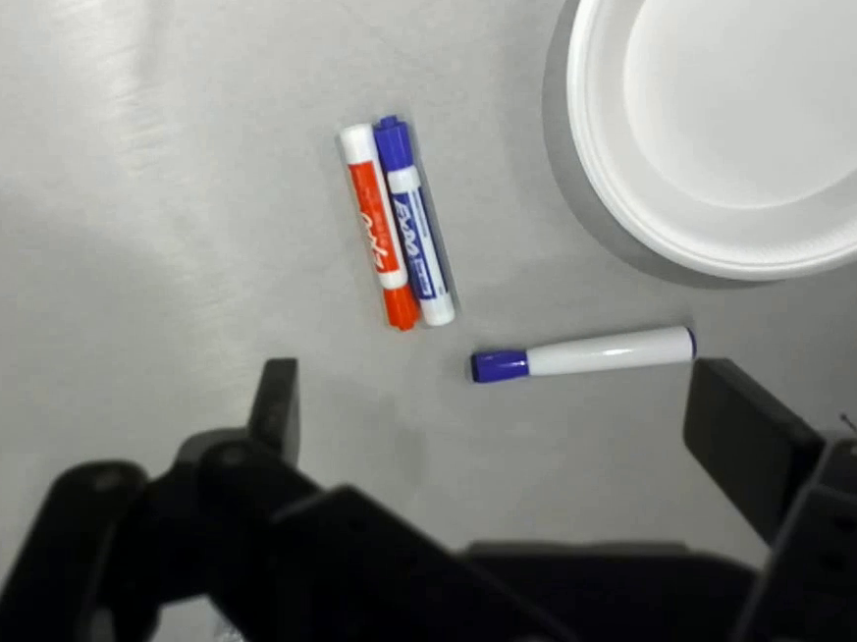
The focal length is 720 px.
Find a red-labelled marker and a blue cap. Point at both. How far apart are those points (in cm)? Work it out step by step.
Red-labelled marker: pixel (373, 215), depth ≈ 39.3 cm
Blue cap: pixel (501, 366), depth ≈ 42.3 cm
Offset in the image plane ≈ 11.4 cm
Depth offset = 42.3 − 39.3 = 3.0 cm
Straight-line distance = √(offset in the image plane² + depth offset²) = √(11.4² + 3.0²) = 11.8 cm
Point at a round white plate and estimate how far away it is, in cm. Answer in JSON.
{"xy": [775, 74], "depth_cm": 38.0}
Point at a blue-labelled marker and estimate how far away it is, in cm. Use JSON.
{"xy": [419, 240], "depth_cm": 39.6}
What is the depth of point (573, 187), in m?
0.403
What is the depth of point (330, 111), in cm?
39.2
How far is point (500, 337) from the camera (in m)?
0.436
